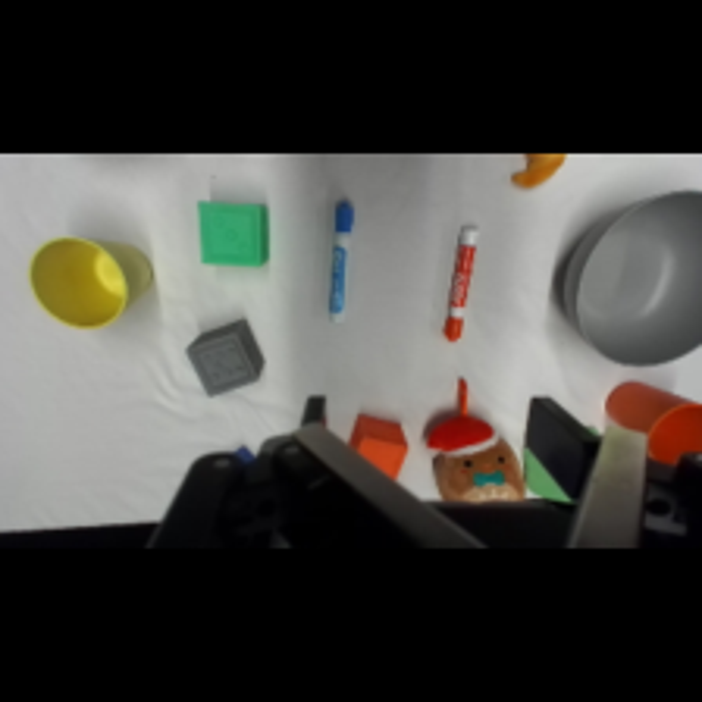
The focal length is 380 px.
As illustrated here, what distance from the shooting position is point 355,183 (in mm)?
392

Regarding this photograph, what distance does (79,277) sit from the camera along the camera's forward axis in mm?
388

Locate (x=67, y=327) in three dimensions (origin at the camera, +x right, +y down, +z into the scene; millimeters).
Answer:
(-316, -31, 420)

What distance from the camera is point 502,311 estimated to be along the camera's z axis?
0.45 metres

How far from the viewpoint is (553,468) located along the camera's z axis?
12.9cm

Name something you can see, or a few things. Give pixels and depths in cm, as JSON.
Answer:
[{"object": "red pen", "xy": [462, 283], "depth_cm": 41.2}, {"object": "blue pen", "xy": [340, 255], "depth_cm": 39.9}]

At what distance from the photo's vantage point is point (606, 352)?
1.437 feet

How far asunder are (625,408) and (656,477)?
0.44 meters

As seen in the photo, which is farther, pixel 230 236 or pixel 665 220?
pixel 665 220

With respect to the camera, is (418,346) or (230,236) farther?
(418,346)

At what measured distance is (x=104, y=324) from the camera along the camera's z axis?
0.36 metres

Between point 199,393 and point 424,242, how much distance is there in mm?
316

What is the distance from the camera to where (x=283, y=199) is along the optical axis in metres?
0.39

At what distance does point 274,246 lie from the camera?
0.41 meters

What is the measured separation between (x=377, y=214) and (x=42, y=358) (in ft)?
1.34

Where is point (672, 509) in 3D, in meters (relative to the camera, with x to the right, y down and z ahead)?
(0.085, 0.041, 0.101)

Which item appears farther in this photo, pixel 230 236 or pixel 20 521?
pixel 20 521

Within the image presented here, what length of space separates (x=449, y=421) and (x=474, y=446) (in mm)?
41
